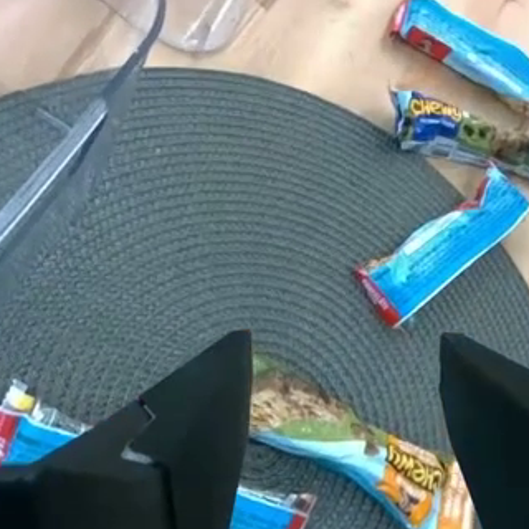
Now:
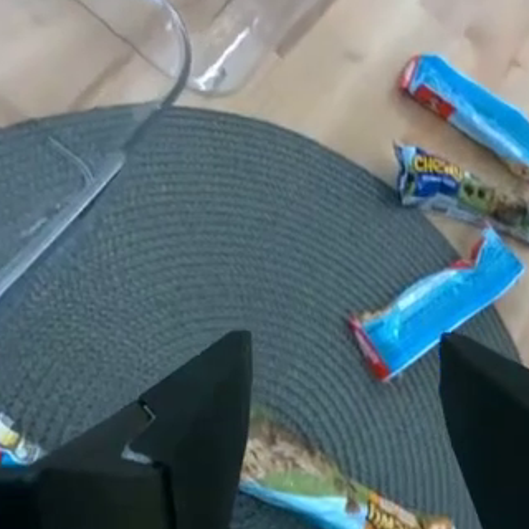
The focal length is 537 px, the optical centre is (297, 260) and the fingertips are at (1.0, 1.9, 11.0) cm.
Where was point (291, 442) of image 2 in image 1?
[306, 391]
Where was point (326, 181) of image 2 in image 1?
[322, 131]
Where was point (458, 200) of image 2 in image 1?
[459, 142]
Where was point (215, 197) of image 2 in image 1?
[211, 156]
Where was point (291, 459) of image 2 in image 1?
[307, 407]
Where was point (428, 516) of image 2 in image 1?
[449, 456]
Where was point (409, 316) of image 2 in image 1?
[416, 260]
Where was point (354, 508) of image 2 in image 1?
[373, 450]
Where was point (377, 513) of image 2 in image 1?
[397, 454]
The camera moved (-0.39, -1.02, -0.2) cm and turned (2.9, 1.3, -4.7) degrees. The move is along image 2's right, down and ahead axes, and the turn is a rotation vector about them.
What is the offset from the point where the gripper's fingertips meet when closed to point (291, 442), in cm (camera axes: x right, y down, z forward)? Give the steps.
Match in image 1: (306, 391)
Lens distortion: small
Without the rotation = (306, 391) rotated by (-2.9, -1.3, 4.7) degrees = (282, 420)
Disparity in y = 420 − 442 = -22 px
Pixels from centre = 420 − 260 = 160 px
Depth = (focal length × move down − pixels from centre × move ahead) ÷ disparity = (537 × (-1.02) − 160 × (-0.2)) ÷ (-22) = (-547.74 − (-32)) ÷ (-22) = -515.74 ÷ (-22) = 23.4 cm
Right of the camera = (x − centre x) × depth ÷ focal length = (291 − 297) × 23.4 ÷ 537 = -0.3 cm
Down from the camera = (y − centre y) × depth ÷ focal length = (442 − 260) × 23.4 ÷ 537 = 7.9 cm
From the fingertips = (right, down, depth) − fingertips = (-0.3, 7.9, 23.4) − (1.0, 1.9, 11.0) = (-1.3, 6.0, 12.4) cm
Is that point where the fingertips would close? no
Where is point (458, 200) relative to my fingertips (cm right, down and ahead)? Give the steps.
Match in image 1: (459, 142)
Lens distortion: small, but the parallax is too slight for a reliable depth
Estimated depth ≈ 32.3 cm
Right of the camera = (x − centre x) × depth ÷ focal length = (458 − 297) × 32.3 ÷ 537 = 9.7 cm
Down from the camera = (y − centre y) × depth ÷ focal length = (200 − 260) × 32.3 ÷ 537 = -3.6 cm
From the fingertips = (right, down, depth) − fingertips = (9.7, -3.6, 32.3) − (1.0, 1.9, 11.0) = (8.7, -5.5, 21.3) cm
Is that point where the fingertips would close? no
